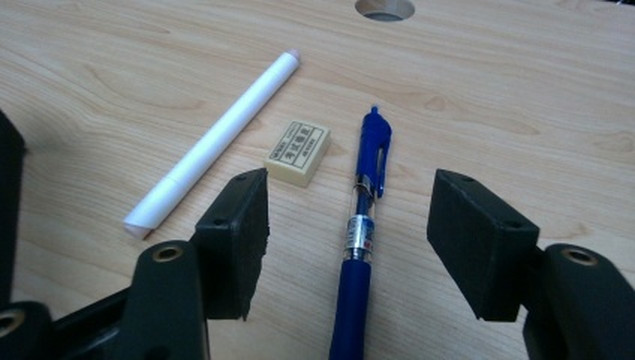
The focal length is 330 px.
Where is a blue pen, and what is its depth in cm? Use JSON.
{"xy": [360, 231], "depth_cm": 13.4}
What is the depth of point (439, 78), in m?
0.21
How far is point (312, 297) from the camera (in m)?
0.13
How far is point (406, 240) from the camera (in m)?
0.14
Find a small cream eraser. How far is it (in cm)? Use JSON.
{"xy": [297, 155], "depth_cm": 15.6}
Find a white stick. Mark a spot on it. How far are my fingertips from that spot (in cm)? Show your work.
Where the fingertips would meet: pixel (342, 198), depth ~ 11.2 cm
White stick: pixel (217, 143), depth ~ 16.6 cm
Forward = object depth - fingertip depth = 16.6 - 11.2 = 5.4 cm
Right of the fingertips ~ -5.9 cm
Down from the fingertips ~ -2.5 cm
Distance = sqrt(forward**2 + right**2 + down**2) = sqrt(5.4**2 + (-5.9)**2 + (-2.5)**2) = 8.4 cm
